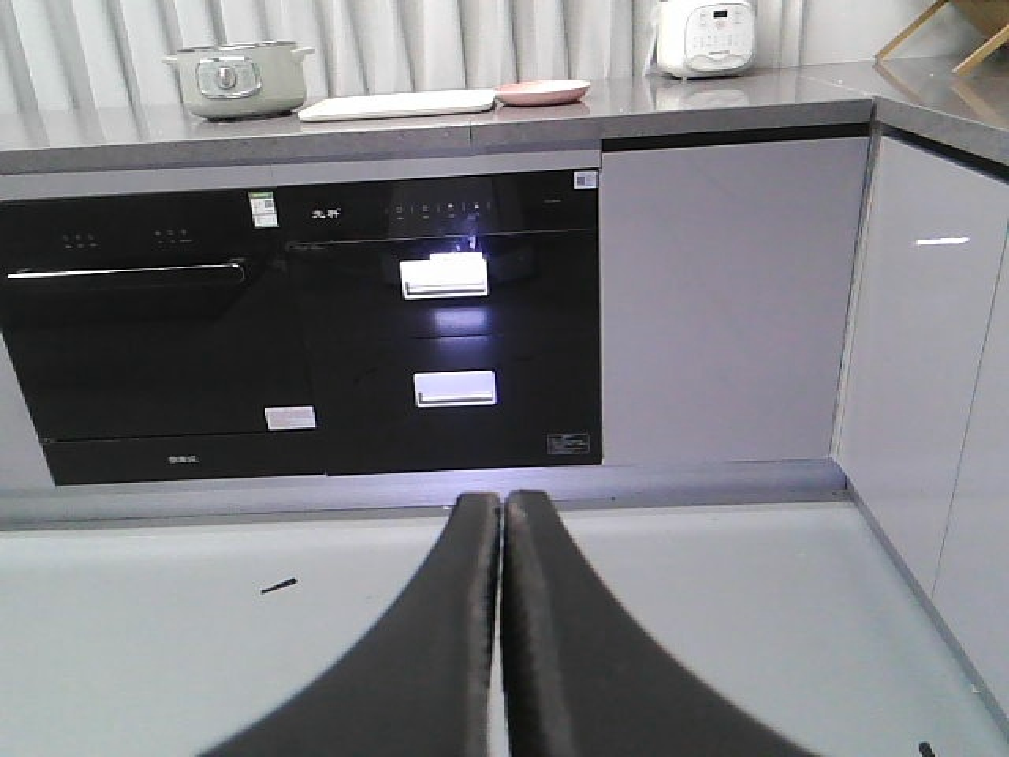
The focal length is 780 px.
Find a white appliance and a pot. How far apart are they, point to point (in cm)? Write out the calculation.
White appliance: at (705, 38), depth ≈ 168.3 cm
Pot: at (246, 79), depth ≈ 151.5 cm
Difference in the image plane ≈ 94.0 cm
Depth difference = 168.3 - 151.5 = 16.8 cm
Distance = √(difference in the image plane² + depth difference²) = √(94.0² + 16.8²) = 95.5 cm
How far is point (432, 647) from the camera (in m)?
0.076
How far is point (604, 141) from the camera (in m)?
1.368
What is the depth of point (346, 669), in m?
0.070
